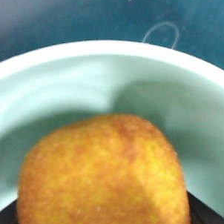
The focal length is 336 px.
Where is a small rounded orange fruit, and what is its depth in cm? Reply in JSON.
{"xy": [105, 206], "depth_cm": 9.0}
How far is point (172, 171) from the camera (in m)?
0.096
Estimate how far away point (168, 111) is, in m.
0.113
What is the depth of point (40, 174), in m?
0.099
